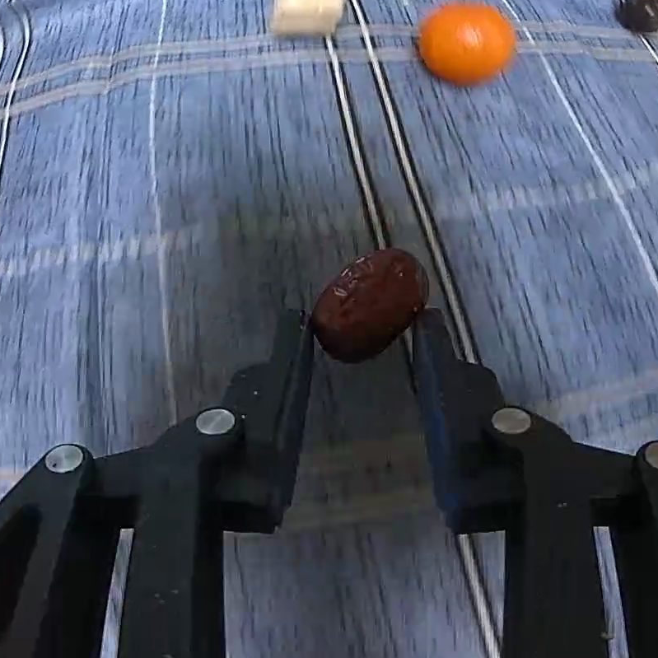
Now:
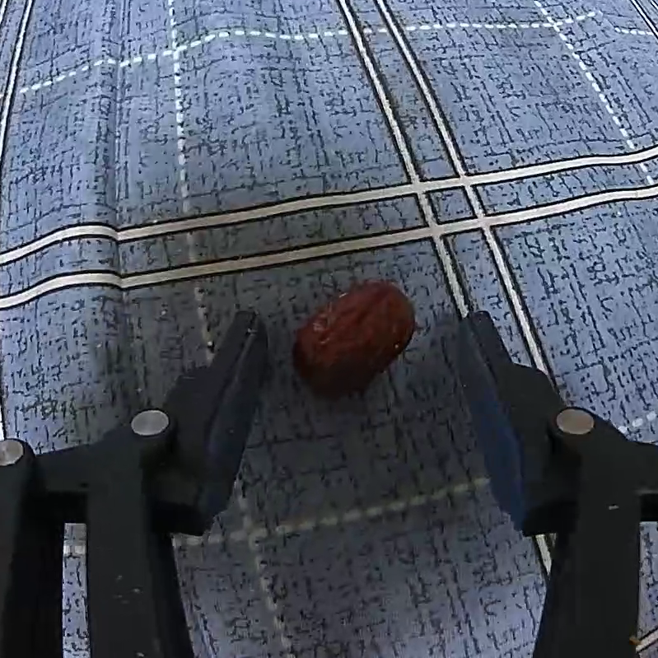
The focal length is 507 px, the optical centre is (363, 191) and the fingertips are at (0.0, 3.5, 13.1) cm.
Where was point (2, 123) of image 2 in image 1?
out of view
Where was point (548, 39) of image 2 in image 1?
[605, 215]
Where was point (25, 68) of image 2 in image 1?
out of view
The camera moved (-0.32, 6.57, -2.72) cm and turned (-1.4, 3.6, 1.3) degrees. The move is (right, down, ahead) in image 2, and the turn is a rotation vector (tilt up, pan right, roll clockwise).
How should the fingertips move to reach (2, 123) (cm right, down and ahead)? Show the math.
Same point in image 1: out of view, so can't triangulate
Depth by eye ≈ 14.8 cm
Right of the camera ≈ -13.1 cm
Down from the camera ≈ -2.4 cm
From the fingertips = (right, down, depth) - fingertips = (-13.1, -2.4, 14.8) - (0.0, 3.5, 13.1) = (-13.1, -5.9, 1.7) cm
Is that point where the fingertips would close? no
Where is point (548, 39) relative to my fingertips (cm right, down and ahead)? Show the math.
Same point in image 1: (605, 215)
Lens distortion: too large to triangulate
Depth by eye ≈ 19.7 cm
Right of the camera ≈ 7.8 cm
Down from the camera ≈ -6.4 cm
From the fingertips = (right, down, depth) - fingertips = (7.8, -6.4, 19.7) - (0.0, 3.5, 13.1) = (7.8, -9.9, 6.6) cm
Is that point where the fingertips would close? no
